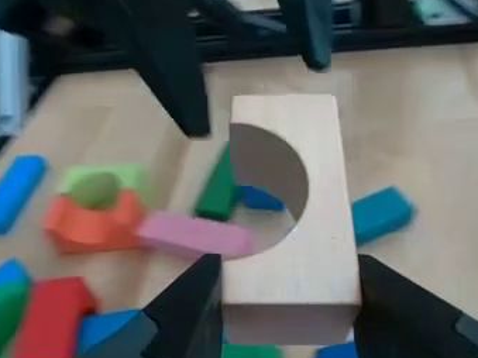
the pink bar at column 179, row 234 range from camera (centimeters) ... 30
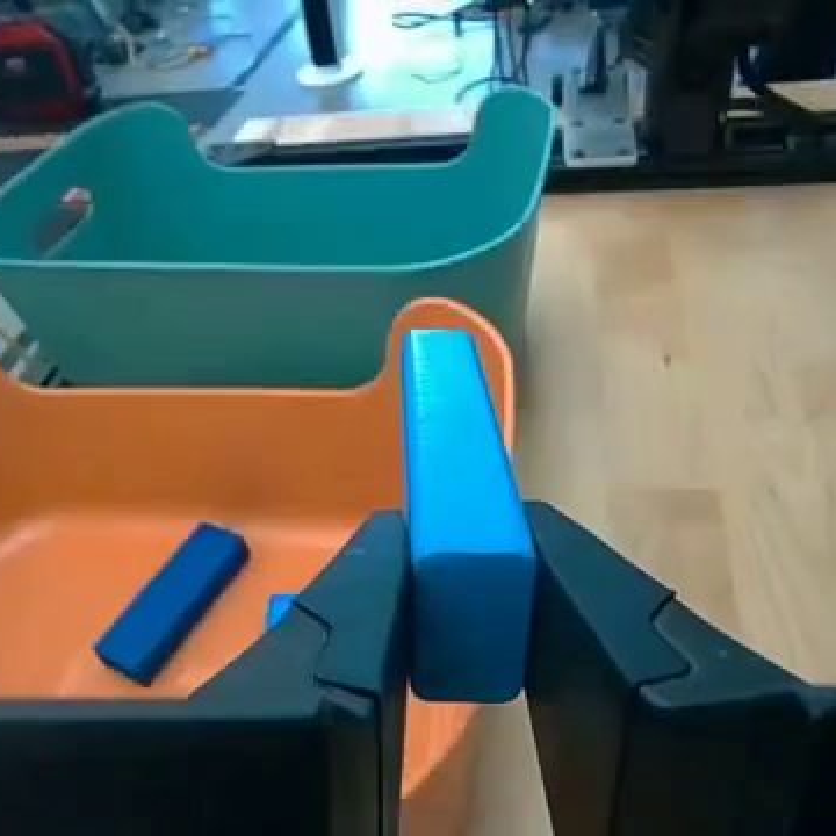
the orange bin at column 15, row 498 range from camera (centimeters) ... 35
